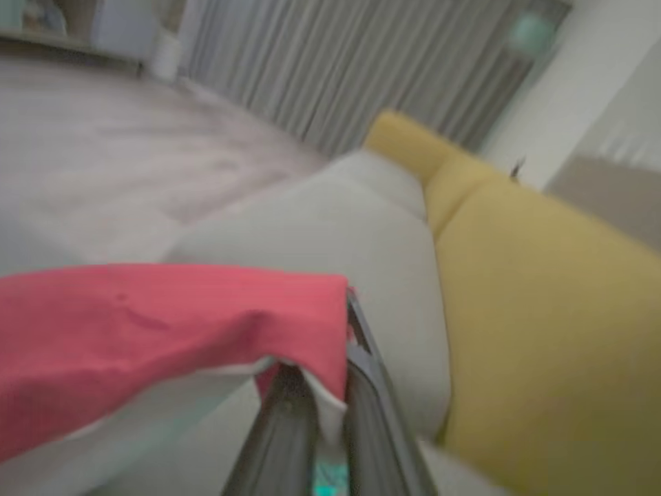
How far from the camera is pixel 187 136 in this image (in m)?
2.067

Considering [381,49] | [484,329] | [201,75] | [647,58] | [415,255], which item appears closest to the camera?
[484,329]

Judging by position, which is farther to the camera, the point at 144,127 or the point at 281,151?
the point at 281,151

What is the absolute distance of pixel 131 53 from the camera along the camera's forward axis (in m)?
2.424

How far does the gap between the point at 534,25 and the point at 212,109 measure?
2492mm

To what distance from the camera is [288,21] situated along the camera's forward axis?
3278mm

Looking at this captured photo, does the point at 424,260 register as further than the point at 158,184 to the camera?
No

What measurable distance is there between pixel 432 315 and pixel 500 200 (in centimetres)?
56.0

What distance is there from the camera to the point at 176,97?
2677 mm

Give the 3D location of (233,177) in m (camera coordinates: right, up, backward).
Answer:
(-0.521, 0.378, -1.864)

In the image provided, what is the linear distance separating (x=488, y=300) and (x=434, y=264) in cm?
34.5

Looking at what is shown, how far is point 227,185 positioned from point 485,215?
47.37 inches

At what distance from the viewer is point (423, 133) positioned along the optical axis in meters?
2.644

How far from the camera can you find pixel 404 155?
268.1 centimetres

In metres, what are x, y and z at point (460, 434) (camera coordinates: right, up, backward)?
(0.219, -0.313, -0.546)

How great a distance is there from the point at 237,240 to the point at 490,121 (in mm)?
3262

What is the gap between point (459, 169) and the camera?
1.862 m

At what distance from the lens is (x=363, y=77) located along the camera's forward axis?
3296mm

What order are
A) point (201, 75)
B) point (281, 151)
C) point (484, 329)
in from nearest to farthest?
point (484, 329) → point (281, 151) → point (201, 75)

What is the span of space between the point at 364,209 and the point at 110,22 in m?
2.240

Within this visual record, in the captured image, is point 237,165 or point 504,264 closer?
point 504,264

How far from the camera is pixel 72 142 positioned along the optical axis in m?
1.359

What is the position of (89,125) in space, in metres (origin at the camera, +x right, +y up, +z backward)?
(-1.105, 0.563, -1.570)
